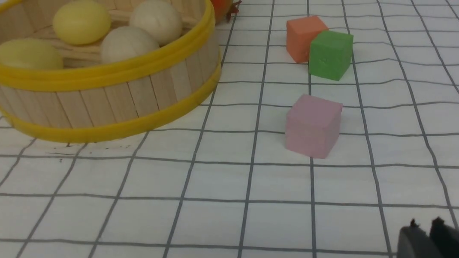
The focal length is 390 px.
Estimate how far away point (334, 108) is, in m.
0.314
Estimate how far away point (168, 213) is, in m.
0.288
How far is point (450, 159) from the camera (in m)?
0.319
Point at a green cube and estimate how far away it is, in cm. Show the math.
Position in the image: (330, 49)
Edge pixels: (326, 78), (334, 32)
Apparent span = sqrt((334 - 326)^2 + (78 - 32)^2) = 47 px
True span ≈ 4.7 cm
Distance = focal length * true span / apparent span = 390 * 4.7 / 47 = 39.0 cm
